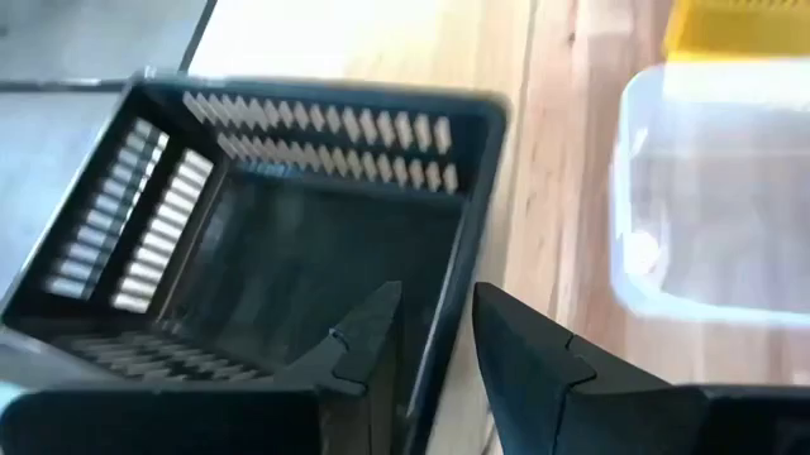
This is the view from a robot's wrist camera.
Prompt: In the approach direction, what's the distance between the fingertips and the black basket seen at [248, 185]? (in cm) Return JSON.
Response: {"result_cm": 10.5}

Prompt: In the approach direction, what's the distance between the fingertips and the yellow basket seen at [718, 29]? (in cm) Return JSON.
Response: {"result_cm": 26.0}

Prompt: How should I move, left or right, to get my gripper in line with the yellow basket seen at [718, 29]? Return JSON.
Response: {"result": "right"}

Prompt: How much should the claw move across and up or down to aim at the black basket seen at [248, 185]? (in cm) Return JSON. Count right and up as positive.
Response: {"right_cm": -9.1, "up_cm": 0.7}

